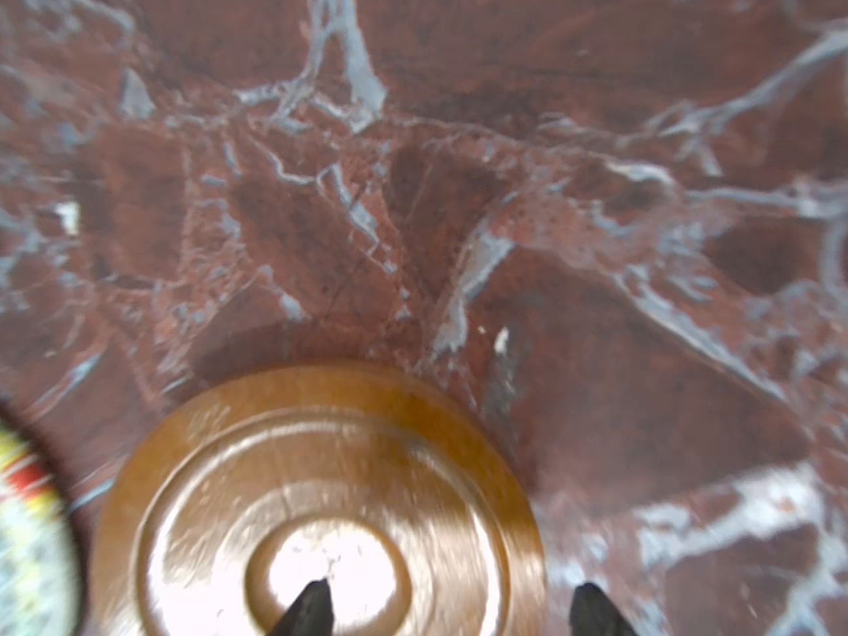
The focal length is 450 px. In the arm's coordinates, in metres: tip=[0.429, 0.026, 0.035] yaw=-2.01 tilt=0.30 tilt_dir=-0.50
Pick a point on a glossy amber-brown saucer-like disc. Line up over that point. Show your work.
Glossy amber-brown saucer-like disc: at (319, 470)
Going straight down, the gripper lands at: (438, 559)
Offset right in the picture ≈ -0.027 m
Offset up in the picture ≈ 0.023 m
Picture right, in the arm's axes = (cos(yaw), sin(yaw)) = (cos(-2.01), sin(-2.01)) = (-0.425, -0.905)
Picture up, in the arm's axes = (-sin(yaw), cos(yaw)) = (0.905, -0.425)
Move = offset right · picture right + offset up · picture up = -0.027 · (-0.425, -0.905) + 0.023 · (0.905, -0.425) = (0.032, 0.015) m
Goal = tip + move = (0.429, 0.026) + (0.032, 0.015) = (0.461, 0.041) m
Distance to move = √(0.032² + 0.015²) = 0.035 m
Already lined up (within 0.02 m)? 0.035 ≥ 0.02, so no
